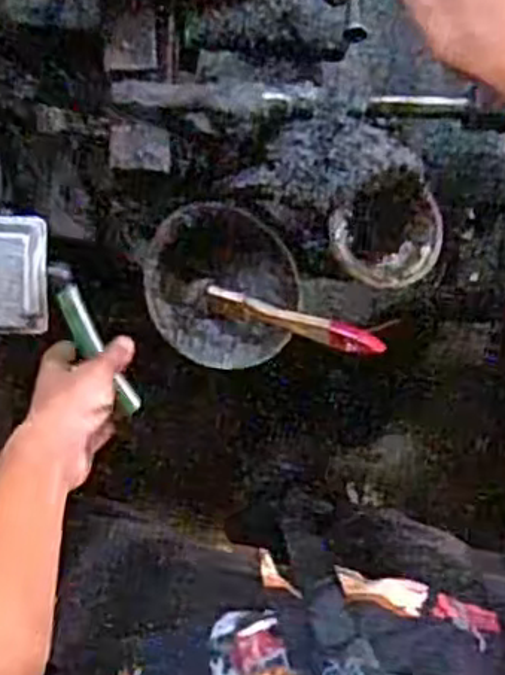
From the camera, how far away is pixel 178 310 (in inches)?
27.33

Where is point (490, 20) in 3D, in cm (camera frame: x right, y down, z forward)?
(9.5, -12.6, 36.7)

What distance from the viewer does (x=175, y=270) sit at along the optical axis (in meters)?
0.690

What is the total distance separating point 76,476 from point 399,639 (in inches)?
9.29

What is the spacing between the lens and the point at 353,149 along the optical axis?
61.6 cm

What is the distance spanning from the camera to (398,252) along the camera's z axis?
26.71 inches

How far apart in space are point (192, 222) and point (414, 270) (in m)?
0.169

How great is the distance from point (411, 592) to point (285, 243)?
0.269 meters

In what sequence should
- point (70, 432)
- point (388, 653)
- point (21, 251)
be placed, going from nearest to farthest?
point (388, 653)
point (70, 432)
point (21, 251)

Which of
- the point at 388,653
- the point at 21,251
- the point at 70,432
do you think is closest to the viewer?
the point at 388,653

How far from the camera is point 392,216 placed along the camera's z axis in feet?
2.227

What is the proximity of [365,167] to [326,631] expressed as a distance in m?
0.312

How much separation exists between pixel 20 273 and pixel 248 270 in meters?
0.171

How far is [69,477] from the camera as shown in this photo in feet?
1.873

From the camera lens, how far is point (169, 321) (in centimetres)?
69.2

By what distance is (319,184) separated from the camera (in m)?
0.634

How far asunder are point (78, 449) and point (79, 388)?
0.045 meters

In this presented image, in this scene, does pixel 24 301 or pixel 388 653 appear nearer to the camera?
pixel 388 653

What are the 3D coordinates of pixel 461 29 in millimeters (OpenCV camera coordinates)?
(85, -126, 377)

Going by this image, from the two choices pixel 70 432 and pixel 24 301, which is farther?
pixel 24 301

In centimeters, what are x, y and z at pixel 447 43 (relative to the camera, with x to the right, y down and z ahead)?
(8.1, -12.2, 38.3)

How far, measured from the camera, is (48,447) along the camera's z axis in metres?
0.559
